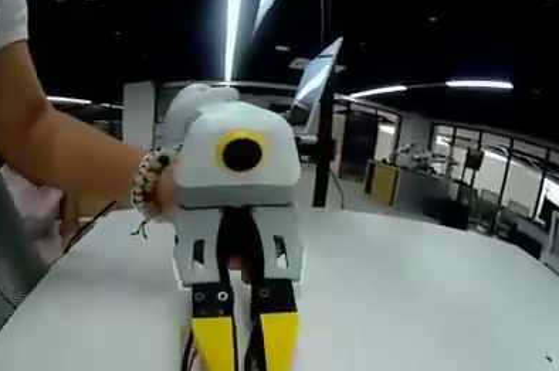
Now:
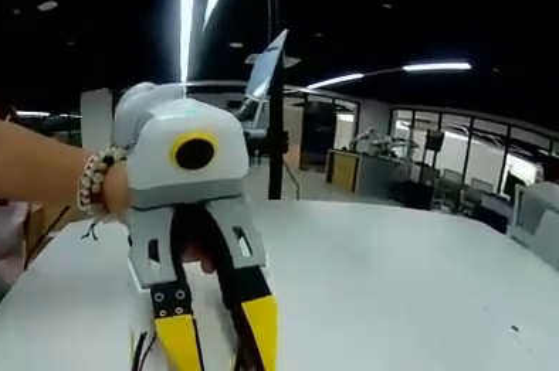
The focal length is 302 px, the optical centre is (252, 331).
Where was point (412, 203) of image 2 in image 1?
[448, 221]
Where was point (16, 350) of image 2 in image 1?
[49, 334]
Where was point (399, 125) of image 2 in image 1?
[439, 141]
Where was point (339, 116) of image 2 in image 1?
[381, 128]
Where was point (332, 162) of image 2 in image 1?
[372, 173]
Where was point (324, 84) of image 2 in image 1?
[367, 93]
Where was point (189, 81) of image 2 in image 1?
[232, 81]
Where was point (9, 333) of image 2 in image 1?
[42, 316]
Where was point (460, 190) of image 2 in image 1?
[496, 211]
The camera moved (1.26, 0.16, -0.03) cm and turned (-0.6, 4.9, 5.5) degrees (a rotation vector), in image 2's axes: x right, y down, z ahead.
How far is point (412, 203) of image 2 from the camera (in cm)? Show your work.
In image 1: (448, 221)
Lens distortion: too large to triangulate
Depth by eye ≈ 399.2 cm
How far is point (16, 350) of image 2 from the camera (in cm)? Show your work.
In image 1: (49, 334)
Lens distortion: too large to triangulate
Depth by eye ≈ 20.5 cm
